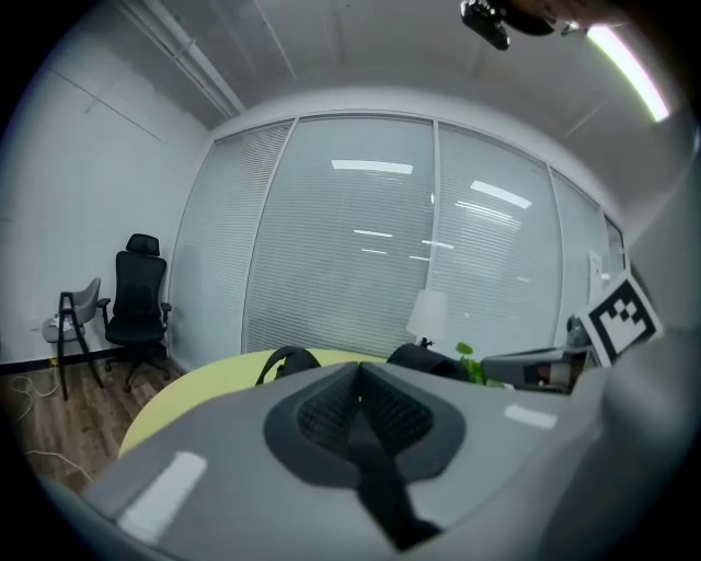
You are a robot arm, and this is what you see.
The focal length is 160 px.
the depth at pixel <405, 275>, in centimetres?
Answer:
Estimated at 88.2 centimetres.
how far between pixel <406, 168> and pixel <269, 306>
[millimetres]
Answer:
1247 millimetres
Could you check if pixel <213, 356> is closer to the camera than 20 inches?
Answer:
no
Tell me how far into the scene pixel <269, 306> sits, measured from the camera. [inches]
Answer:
38.0 inches or so.
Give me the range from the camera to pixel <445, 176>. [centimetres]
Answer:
89.2 centimetres from the camera.
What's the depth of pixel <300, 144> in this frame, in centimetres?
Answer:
The depth is 104.4 centimetres.
